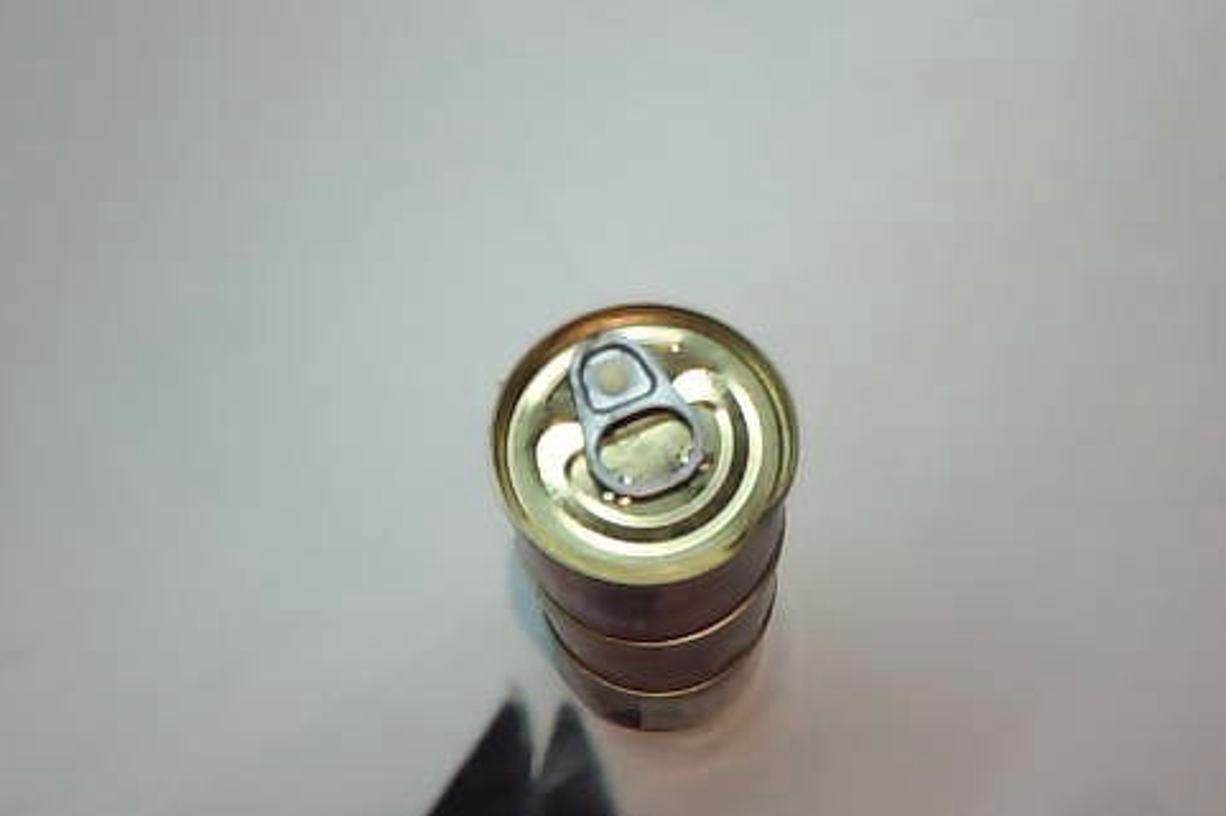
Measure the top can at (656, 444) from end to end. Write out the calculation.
True size ≈ 5.2 cm
Opposite edges: (493, 444), (796, 444)
Size in pixels = 796 - 493 = 303 px
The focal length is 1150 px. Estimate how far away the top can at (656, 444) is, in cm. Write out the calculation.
Distance = focal length * true size / size in pixels = 1150 * 5.2 / 303 = 19.7 cm
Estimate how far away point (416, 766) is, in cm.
27.0
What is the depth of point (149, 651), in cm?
28.5
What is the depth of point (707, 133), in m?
0.376
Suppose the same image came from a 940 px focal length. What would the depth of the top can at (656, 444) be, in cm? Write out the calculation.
Distance = focal length * true size / size in pixels = 940 * 5.2 / 303 = 16.1 cm
